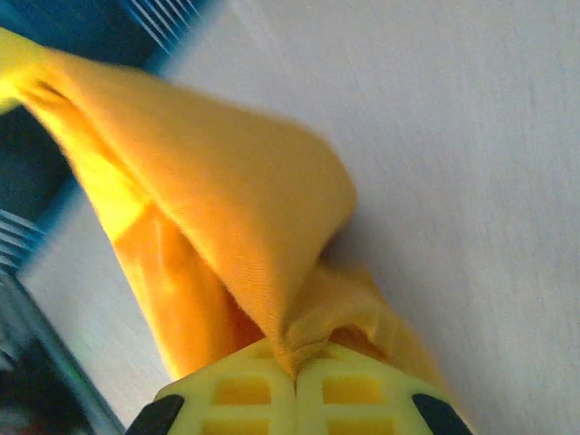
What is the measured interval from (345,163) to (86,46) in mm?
553

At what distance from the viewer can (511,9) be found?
35.9 centimetres

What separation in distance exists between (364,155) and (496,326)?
0.19m

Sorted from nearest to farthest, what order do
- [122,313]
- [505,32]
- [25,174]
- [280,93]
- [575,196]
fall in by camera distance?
[575,196] → [505,32] → [122,313] → [280,93] → [25,174]

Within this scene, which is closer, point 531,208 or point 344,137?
point 531,208

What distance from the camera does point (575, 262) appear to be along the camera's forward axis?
0.792ft

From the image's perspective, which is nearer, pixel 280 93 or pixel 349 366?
pixel 349 366

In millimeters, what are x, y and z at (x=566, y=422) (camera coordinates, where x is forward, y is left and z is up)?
(210, -160, -119)

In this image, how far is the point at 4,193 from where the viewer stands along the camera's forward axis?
0.61 metres

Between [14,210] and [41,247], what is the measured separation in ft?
0.28

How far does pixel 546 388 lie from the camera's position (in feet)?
0.72

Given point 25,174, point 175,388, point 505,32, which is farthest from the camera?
point 25,174

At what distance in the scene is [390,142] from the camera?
1.180 feet

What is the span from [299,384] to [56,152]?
2.403ft

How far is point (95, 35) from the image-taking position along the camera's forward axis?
64.9cm

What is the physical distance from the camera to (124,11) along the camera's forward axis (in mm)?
671

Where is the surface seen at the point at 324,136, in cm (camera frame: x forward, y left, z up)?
(40.7, -3.8, 9.0)

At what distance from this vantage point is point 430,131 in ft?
1.12

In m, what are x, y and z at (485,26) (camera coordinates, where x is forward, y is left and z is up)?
(0.366, -0.197, 0.192)

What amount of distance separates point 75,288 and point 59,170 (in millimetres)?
265

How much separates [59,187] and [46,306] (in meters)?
0.24

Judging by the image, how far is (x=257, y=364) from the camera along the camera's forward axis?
0.07m

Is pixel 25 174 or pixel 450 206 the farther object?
pixel 25 174
